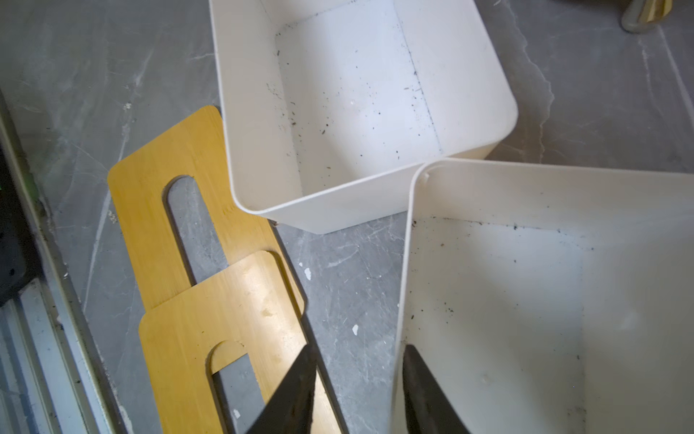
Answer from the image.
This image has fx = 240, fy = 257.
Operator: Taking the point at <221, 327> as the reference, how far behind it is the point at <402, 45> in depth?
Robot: About 3.2 cm
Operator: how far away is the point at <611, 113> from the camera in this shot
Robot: About 19.5 cm
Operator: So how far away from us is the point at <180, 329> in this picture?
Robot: About 19.7 cm
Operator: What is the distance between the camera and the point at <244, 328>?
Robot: About 19.2 cm
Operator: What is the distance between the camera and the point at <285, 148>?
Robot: About 19.8 cm
